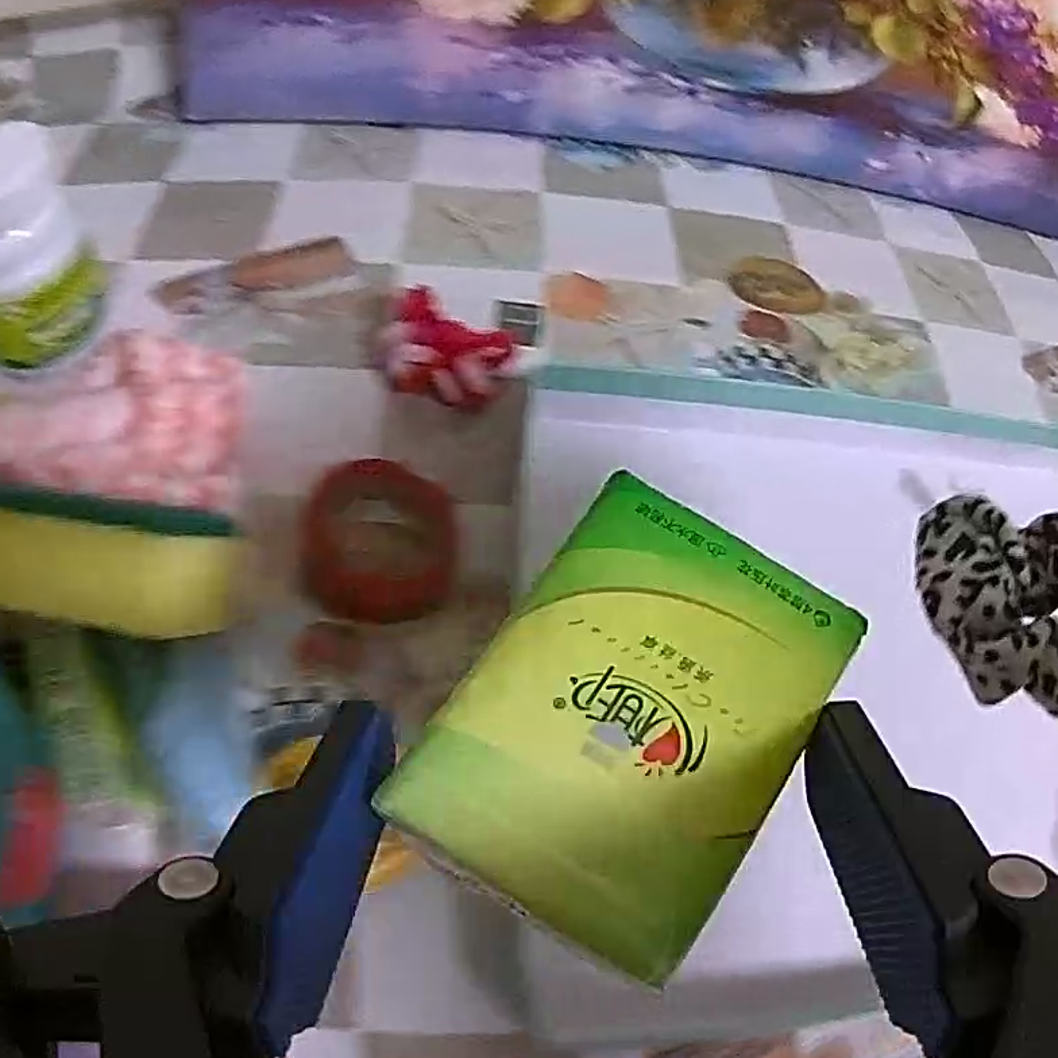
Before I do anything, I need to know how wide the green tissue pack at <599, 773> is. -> 4.4 cm.
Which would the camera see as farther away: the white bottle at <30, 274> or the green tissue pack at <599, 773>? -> The white bottle.
